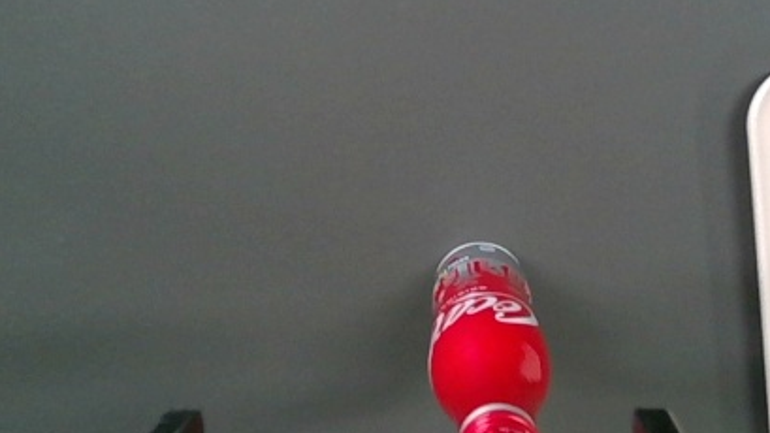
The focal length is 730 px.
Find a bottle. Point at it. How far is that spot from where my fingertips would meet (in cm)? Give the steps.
Where the fingertips would meet: at (411, 423), depth ≈ 15.5 cm
Bottle: at (488, 360), depth ≈ 26.6 cm
Ahead = object depth - fingertip depth = 26.6 - 15.5 = 11.1 cm
Right of the fingertips ≈ 2.1 cm
Down from the fingertips ≈ 1.5 cm
Straight-line distance = sqrt(ahead^2 + right^2 + down^2) = sqrt(11.1^2 + 2.1^2 + 1.5^2) = 11.4 cm
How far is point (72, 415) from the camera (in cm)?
41.0
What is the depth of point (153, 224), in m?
0.393
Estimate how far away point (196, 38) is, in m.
0.377
